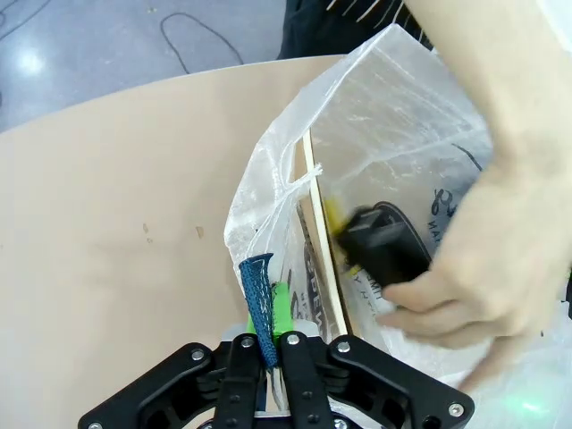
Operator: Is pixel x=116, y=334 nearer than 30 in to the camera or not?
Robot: yes
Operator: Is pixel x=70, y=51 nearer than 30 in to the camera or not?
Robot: no
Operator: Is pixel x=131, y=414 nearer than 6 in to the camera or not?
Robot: yes
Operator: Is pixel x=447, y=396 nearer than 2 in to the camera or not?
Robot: no
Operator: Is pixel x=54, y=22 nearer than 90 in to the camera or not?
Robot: yes
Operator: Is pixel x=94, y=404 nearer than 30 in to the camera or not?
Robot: yes
